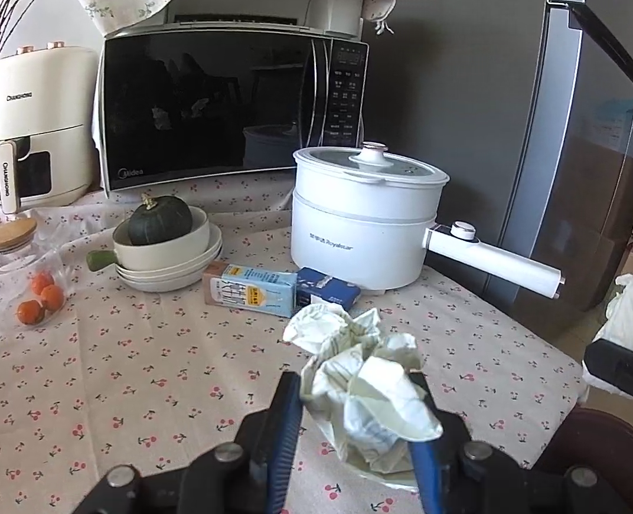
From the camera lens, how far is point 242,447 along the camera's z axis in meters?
0.077

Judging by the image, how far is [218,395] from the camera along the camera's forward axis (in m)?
0.335

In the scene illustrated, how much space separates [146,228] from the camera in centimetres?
46.5

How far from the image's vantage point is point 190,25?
44.6cm

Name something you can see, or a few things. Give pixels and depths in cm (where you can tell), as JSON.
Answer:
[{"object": "glass jar", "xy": [15, 275]}, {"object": "microwave", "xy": [232, 104], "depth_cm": 53.4}, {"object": "cherry-print table", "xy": [101, 393], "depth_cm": 31.2}, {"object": "crumpled printed paper wrapper", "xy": [367, 387], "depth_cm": 9.5}, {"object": "blue packet", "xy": [326, 288], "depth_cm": 47.7}, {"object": "white electric pot", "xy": [367, 222], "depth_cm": 46.3}]

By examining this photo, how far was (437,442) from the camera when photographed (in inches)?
2.97

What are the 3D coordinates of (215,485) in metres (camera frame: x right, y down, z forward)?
(-0.022, 0.047, 0.063)

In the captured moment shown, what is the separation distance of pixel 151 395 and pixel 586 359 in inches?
14.24

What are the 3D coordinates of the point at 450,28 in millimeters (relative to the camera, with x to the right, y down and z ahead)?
(255, -474, 595)

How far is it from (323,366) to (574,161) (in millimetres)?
614

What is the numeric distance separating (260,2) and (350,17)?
0.524 feet

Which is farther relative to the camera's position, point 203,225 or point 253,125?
point 253,125

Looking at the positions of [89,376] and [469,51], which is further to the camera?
[469,51]

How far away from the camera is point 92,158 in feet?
1.864

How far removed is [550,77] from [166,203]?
621mm

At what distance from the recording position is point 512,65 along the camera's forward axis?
0.500 m

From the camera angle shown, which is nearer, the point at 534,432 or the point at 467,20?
the point at 534,432

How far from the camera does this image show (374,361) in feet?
0.329
